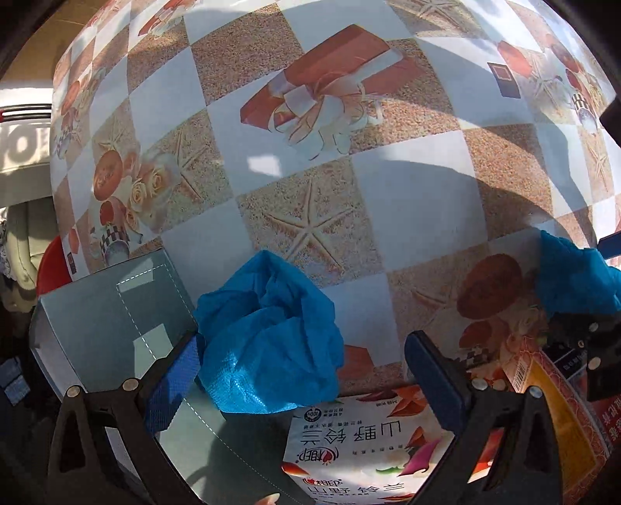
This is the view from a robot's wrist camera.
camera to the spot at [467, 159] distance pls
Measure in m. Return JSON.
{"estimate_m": 0.095}
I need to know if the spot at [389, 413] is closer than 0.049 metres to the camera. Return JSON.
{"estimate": false}
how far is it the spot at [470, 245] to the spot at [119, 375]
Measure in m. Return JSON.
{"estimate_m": 0.193}
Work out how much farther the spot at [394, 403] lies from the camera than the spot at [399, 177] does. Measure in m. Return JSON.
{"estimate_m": 0.021}
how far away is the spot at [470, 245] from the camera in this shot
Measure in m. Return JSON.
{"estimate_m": 0.108}
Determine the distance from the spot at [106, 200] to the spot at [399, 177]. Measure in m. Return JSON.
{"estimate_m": 0.218}
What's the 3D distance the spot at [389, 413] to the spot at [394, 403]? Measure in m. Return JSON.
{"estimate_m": 0.009}
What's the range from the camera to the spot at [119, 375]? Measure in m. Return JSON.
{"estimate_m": 0.080}
